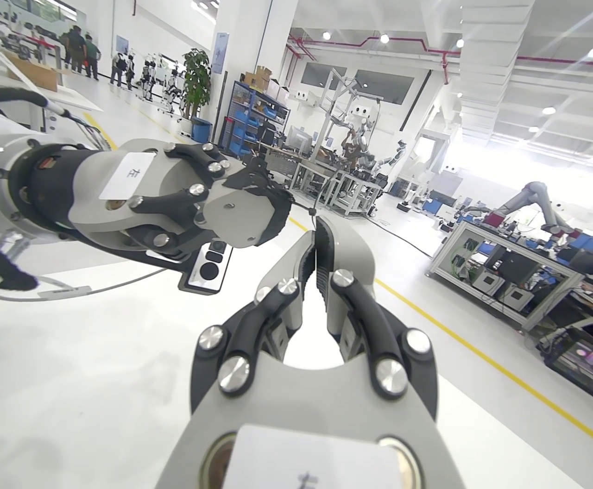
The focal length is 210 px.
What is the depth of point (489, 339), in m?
2.11
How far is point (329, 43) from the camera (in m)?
6.47
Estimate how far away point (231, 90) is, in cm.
485.9
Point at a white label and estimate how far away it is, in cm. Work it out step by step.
Pixel: (122, 185)
Endpoints: (113, 200), (143, 152)
Size in pixels = √((143 - 113)² + (200 - 152)²) = 57 px
Actual size ≈ 3.7 cm
Distance from the camera = focal length × actual size / size in pixels = 210 × 3.7 / 57 = 13.6 cm
